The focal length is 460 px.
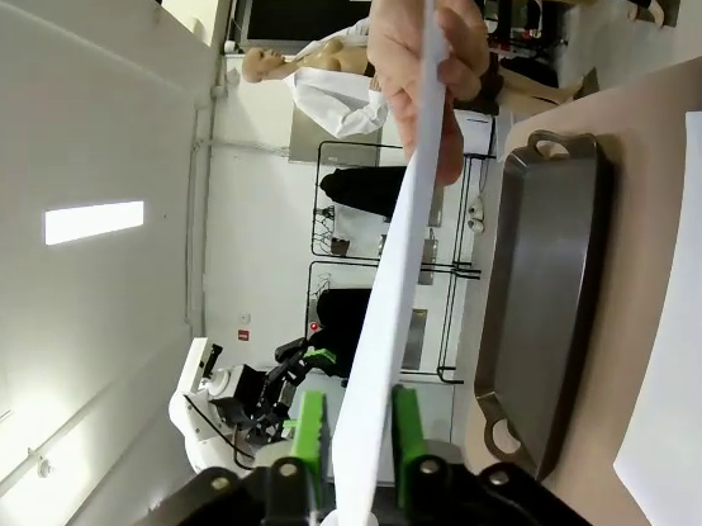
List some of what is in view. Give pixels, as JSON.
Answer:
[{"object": "sheet", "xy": [390, 279]}]

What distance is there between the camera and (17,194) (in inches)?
70.58

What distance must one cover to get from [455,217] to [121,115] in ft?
9.96

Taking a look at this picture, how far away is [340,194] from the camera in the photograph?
3.89m

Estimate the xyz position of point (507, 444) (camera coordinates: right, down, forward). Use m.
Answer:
(0.211, 0.243, 0.559)

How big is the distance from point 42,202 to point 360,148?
2.85 metres

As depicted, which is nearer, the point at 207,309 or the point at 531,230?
the point at 531,230

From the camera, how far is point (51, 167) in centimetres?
205.9

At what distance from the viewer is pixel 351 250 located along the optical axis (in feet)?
13.98

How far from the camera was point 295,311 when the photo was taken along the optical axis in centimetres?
448.7

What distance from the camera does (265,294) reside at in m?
4.49

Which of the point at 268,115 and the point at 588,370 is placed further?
the point at 268,115

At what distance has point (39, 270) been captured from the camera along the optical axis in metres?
2.04

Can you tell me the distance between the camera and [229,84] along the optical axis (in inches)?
167.97

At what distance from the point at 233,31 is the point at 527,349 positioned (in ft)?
15.43

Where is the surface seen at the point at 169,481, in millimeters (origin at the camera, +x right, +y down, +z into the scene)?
(-1736, 2051, 3764)

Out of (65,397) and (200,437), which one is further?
(65,397)

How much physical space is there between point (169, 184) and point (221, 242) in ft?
3.19
